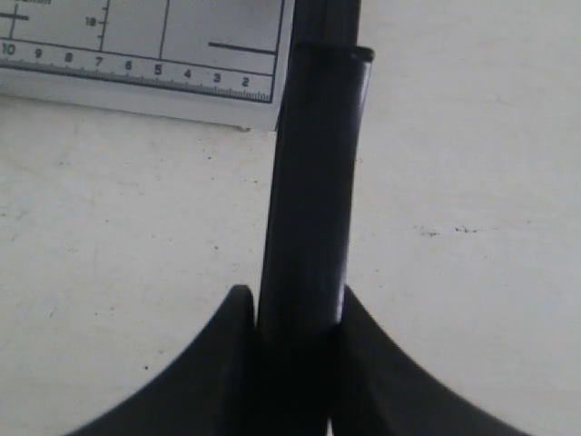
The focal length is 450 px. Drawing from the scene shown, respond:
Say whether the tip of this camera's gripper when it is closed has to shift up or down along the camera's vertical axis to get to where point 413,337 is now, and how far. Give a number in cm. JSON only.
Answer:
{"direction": "down", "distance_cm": 2.5}

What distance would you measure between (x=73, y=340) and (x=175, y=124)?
9.4 cm

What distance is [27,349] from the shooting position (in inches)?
6.90

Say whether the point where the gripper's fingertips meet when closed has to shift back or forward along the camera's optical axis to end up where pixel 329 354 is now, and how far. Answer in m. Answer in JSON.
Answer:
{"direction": "back", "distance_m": 0.036}

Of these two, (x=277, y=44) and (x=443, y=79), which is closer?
(x=277, y=44)

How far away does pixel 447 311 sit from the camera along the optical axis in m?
0.185

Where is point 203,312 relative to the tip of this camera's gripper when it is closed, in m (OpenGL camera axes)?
(-0.034, -0.014, -0.059)

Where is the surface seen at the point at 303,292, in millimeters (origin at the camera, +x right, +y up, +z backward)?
(3, -19, -88)

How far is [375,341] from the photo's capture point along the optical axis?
85 mm

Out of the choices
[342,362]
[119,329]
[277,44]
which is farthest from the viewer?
[119,329]

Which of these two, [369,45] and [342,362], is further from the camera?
[369,45]

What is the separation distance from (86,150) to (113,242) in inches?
1.51

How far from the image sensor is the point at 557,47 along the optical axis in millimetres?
194

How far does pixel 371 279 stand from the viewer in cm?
18.4

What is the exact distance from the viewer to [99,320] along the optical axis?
0.582ft

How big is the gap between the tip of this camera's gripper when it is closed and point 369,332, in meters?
0.037

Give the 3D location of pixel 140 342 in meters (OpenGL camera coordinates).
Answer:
(-0.059, -0.057, -0.178)

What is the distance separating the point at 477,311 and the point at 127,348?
14.2cm

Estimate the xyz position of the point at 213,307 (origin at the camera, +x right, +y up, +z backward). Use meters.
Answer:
(-0.030, -0.044, -0.180)

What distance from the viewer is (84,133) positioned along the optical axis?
182 millimetres

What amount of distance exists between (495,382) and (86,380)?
0.534 feet

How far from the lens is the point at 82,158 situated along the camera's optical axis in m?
0.181

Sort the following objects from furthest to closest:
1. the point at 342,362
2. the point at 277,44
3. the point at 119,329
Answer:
the point at 119,329
the point at 277,44
the point at 342,362

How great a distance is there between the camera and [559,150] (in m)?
0.191

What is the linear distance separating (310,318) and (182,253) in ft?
0.341

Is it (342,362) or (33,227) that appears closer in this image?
(342,362)

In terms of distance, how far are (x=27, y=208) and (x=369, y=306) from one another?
0.142 metres
